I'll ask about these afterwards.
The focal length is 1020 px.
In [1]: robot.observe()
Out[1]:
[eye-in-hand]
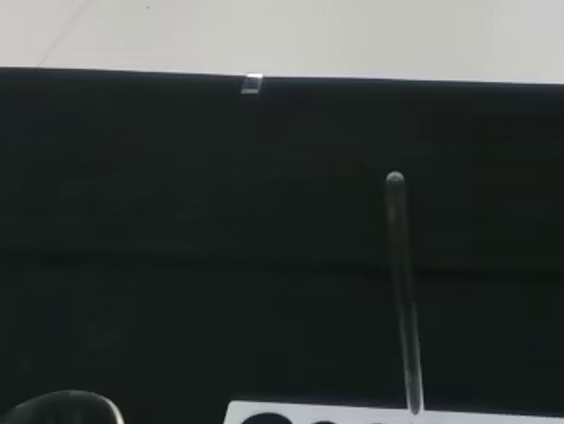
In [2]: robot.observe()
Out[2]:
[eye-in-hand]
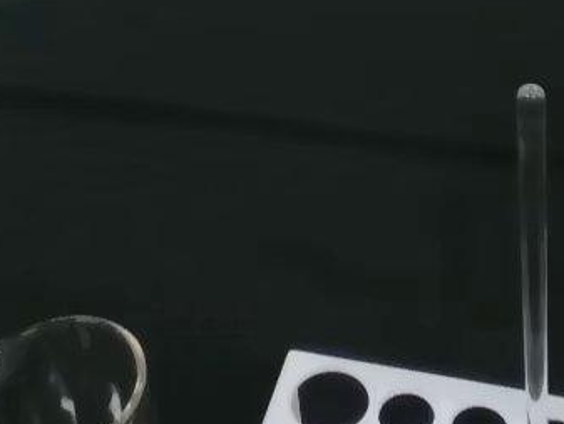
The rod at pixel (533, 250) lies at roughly 32.6 centimetres from the camera.
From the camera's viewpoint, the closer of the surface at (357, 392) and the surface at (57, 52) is the surface at (357, 392).
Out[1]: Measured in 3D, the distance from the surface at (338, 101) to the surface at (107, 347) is 40.4 centimetres.
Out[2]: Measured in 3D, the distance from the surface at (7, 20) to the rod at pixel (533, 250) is 55.5 centimetres.
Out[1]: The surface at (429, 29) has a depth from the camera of 300.9 centimetres.
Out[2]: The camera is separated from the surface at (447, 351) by 52.3 centimetres.
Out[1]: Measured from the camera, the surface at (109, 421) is 55.4 centimetres away.
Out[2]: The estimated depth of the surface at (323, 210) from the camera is 60.5 centimetres.
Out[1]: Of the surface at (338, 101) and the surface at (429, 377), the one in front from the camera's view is the surface at (429, 377).
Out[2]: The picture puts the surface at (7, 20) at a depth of 77.7 centimetres.
